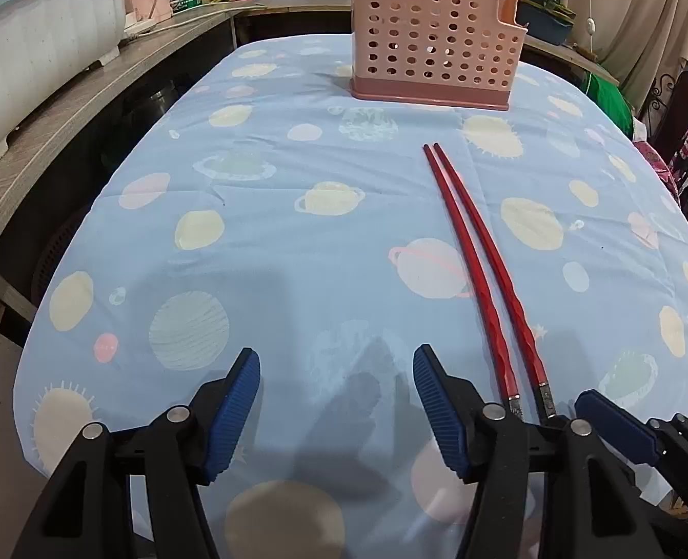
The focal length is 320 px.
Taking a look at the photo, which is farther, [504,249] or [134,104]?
[134,104]

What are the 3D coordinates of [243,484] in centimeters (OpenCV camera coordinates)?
(-4.4, 9.1, 11.3)

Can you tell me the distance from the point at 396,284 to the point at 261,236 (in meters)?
0.086

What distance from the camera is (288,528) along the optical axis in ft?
0.338

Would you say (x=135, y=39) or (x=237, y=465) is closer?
(x=237, y=465)

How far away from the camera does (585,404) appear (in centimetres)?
11.8

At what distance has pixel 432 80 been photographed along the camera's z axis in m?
0.266

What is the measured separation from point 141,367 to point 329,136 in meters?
0.220

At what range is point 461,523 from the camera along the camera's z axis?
0.102m

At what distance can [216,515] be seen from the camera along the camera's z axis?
10.3 cm

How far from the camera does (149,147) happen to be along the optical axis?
0.247m

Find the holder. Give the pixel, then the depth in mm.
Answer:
(430, 55), 242 mm

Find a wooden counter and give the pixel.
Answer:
(52, 140)

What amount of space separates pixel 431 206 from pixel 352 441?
15.2 centimetres

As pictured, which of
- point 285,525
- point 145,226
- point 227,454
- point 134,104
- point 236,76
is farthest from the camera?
point 134,104

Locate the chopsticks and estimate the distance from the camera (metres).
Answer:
(474, 265), 0.174 metres

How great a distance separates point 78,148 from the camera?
0.441 meters

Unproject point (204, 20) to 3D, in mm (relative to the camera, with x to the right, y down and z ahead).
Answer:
(-241, -451, 369)

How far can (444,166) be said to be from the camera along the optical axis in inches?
8.89

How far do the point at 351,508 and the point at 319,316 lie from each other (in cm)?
9.6
